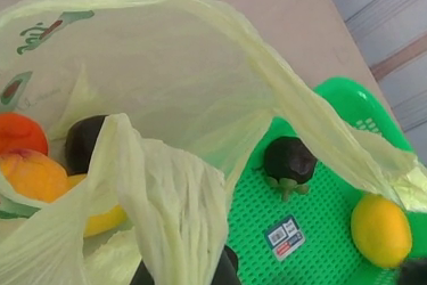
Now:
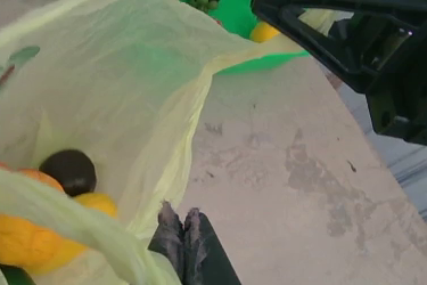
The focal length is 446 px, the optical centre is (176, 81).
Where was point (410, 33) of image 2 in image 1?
moved
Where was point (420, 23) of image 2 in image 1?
moved
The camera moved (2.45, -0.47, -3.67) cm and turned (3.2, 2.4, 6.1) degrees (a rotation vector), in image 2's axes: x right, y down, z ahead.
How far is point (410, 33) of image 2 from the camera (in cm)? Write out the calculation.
Same point in image 1: it moved, so can't triangulate
Estimated depth ≈ 20.5 cm
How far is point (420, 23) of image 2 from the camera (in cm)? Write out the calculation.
Same point in image 1: it moved, so can't triangulate
Estimated depth ≈ 19.9 cm
